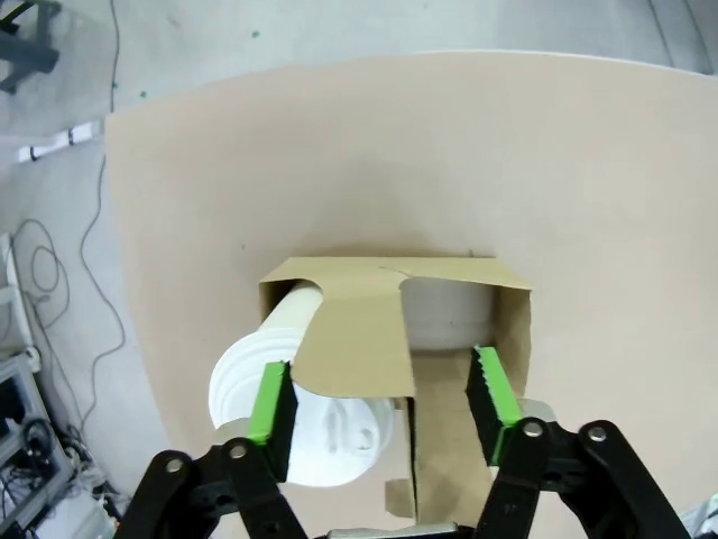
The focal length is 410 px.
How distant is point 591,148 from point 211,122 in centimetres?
34.1

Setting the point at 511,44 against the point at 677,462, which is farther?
the point at 511,44

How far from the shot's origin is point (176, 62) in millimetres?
1154

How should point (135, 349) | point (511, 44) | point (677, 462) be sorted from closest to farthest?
1. point (677, 462)
2. point (511, 44)
3. point (135, 349)

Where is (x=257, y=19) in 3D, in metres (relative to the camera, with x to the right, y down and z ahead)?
(-0.327, -0.824, 1.106)

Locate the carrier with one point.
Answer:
(348, 337)

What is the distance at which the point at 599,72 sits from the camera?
0.30m

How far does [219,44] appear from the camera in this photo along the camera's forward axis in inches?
44.56

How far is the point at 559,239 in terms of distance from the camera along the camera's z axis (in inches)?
13.09

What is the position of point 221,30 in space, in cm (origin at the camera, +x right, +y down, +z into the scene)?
(-45.3, -80.6, 112.2)

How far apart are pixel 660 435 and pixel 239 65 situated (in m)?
1.38

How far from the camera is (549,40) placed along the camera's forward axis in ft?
3.35

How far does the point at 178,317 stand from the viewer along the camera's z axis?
0.36m

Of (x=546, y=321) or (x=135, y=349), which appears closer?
(x=546, y=321)

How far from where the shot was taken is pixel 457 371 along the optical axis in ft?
1.11

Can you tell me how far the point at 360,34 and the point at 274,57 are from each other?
0.910ft

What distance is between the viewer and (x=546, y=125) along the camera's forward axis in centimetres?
31.2

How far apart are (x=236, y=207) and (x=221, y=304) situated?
0.09 meters
